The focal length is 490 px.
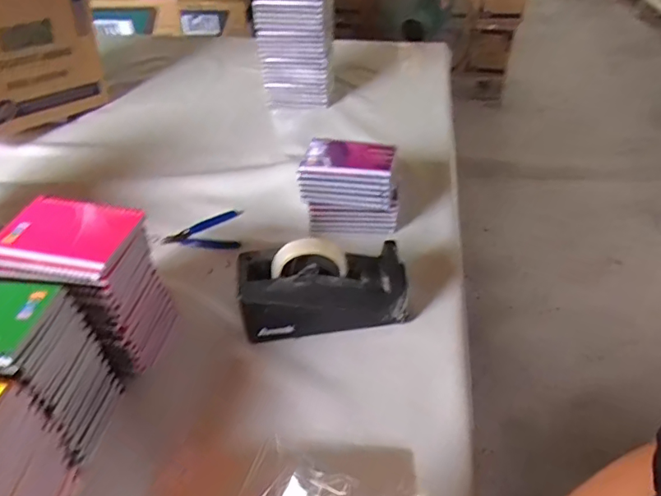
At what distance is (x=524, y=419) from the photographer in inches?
53.55

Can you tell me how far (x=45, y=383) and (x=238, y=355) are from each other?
0.21 m

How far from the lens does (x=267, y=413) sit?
1.737 ft

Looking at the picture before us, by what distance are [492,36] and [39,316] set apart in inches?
106.30

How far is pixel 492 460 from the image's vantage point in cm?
127.0

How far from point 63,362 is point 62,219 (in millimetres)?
145

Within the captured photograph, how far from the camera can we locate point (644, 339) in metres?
1.49

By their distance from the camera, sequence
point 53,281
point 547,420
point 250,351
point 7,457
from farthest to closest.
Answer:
point 547,420
point 250,351
point 53,281
point 7,457

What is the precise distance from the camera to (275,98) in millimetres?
1016

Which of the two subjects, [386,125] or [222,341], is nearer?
[222,341]

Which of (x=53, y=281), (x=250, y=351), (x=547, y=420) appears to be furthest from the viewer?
(x=547, y=420)

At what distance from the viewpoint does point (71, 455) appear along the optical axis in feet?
1.59

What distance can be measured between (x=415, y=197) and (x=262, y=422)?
612 millimetres

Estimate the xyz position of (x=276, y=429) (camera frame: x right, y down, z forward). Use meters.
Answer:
(-0.056, 0.189, 0.512)

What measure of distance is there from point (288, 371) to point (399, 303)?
154 millimetres

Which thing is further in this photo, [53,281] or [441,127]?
[441,127]

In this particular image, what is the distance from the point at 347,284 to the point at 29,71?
741 millimetres

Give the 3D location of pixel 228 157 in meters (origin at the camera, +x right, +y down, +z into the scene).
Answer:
(-0.207, -0.183, 0.999)

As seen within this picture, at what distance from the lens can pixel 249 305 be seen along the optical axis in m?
0.56

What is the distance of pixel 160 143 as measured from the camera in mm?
1014

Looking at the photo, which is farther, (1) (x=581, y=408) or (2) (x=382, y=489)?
(1) (x=581, y=408)

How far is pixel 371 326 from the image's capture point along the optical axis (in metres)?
0.61

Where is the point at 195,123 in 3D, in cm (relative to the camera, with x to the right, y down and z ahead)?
(-28.0, -25.8, 102.5)
